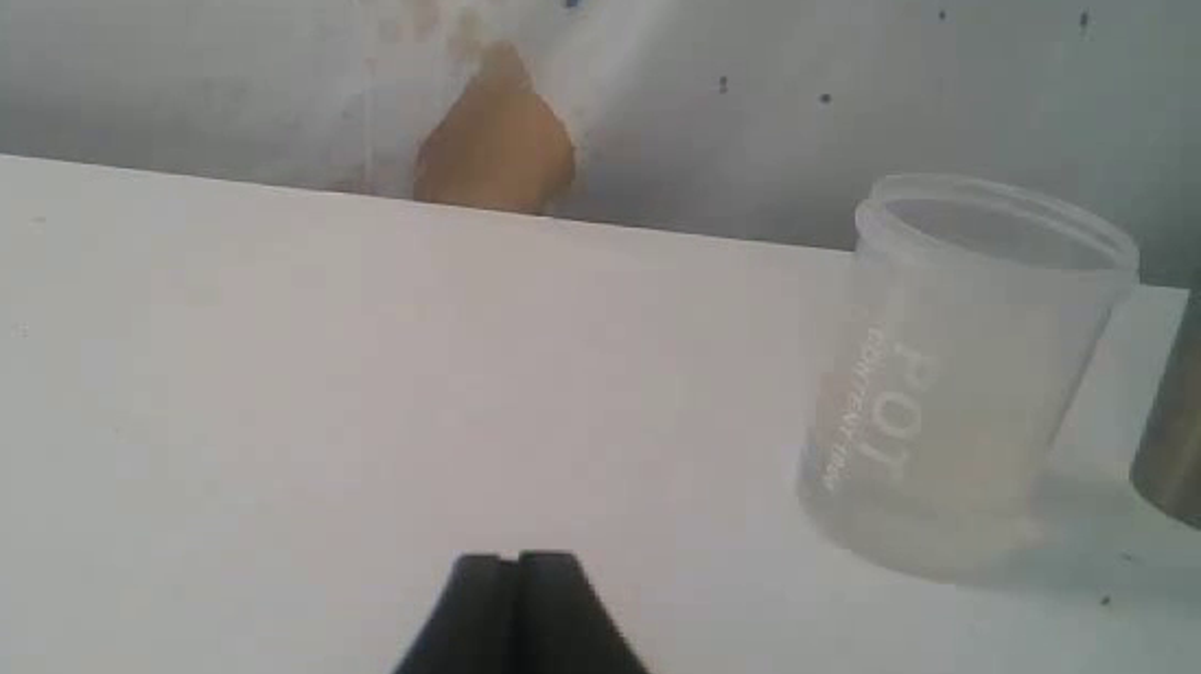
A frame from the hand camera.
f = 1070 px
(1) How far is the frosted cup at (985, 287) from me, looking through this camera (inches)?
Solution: That's 14.7in.
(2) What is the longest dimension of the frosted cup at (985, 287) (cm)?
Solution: About 16.7cm.
